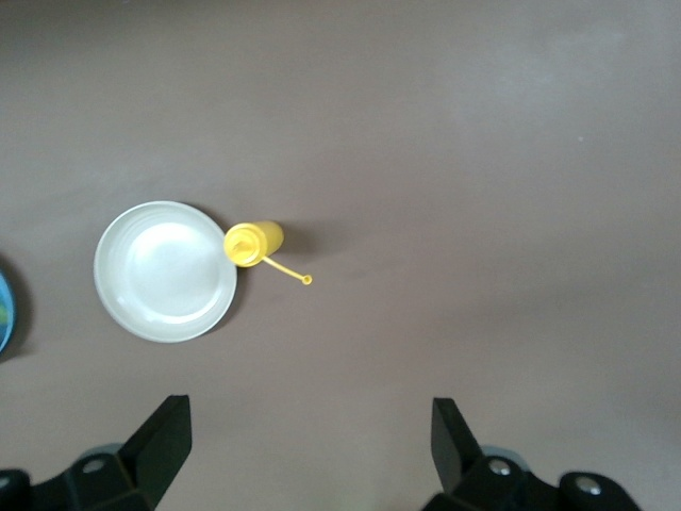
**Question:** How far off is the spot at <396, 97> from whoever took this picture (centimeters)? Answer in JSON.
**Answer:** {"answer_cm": 56.3}

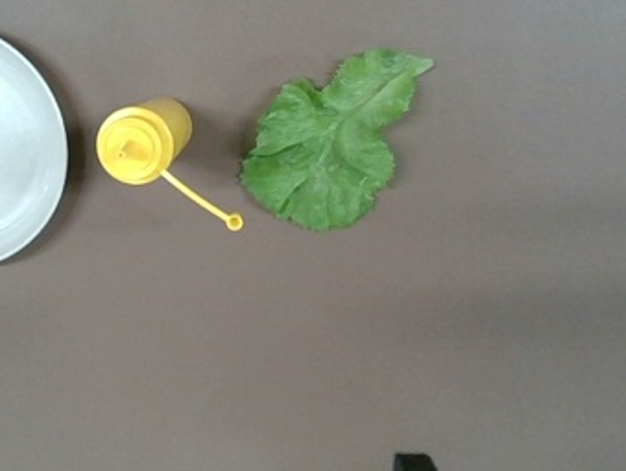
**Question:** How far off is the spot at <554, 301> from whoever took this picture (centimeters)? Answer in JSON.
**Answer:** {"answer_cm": 62.7}

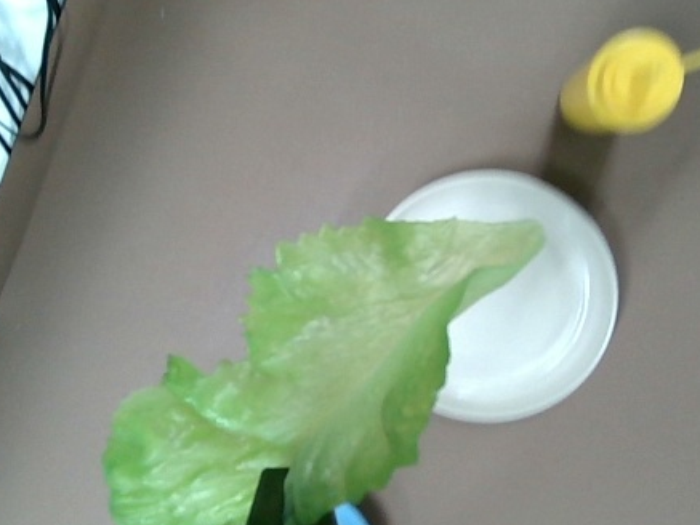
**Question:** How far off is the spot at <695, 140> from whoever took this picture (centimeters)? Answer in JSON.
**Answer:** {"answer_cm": 45.6}

